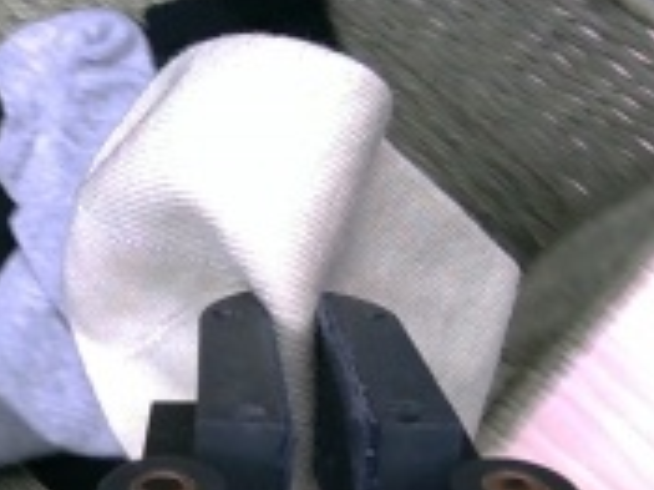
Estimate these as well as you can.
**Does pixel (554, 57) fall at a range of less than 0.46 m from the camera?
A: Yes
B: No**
A

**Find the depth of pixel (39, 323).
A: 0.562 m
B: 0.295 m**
B

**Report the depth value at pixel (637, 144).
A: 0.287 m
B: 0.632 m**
A

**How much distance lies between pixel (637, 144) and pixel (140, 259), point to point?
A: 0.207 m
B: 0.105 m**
A

